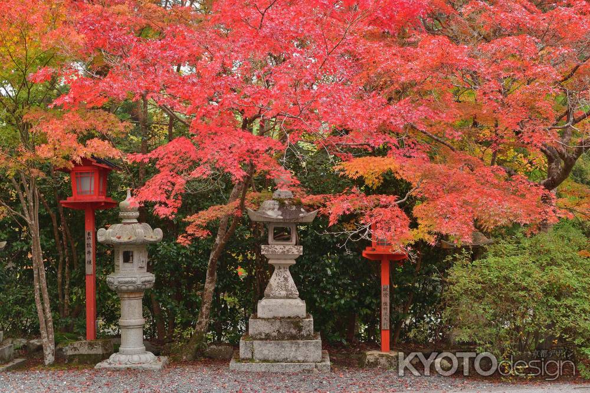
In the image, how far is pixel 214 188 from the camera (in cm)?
876

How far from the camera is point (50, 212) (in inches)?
330

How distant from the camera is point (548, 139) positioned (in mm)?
6816

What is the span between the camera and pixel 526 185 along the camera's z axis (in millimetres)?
6973

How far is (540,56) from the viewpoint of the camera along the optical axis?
7332 millimetres

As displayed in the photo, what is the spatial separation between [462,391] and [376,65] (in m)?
4.24

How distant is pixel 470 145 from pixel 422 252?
1.86 metres

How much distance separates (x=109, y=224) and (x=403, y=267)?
4802 millimetres

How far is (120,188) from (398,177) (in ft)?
15.0

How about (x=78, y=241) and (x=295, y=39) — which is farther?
(x=78, y=241)

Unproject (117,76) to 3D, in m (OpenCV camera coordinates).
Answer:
(-2.25, -1.52, 6.89)

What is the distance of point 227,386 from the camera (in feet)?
20.6

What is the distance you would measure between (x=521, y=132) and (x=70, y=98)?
580 cm

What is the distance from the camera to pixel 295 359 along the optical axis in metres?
7.14

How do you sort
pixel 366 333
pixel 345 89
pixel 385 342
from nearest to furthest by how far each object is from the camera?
1. pixel 345 89
2. pixel 385 342
3. pixel 366 333

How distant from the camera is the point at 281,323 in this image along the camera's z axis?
729cm

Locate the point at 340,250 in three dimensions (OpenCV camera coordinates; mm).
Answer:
(730, 867, 8695)

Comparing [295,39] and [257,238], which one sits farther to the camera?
[257,238]

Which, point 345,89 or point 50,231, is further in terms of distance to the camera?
point 50,231

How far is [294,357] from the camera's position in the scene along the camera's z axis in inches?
281

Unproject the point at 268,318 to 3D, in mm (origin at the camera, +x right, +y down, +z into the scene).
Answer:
(-354, 1647, 7348)

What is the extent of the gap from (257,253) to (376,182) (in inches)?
89.5

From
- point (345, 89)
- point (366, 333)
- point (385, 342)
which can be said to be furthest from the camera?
point (366, 333)
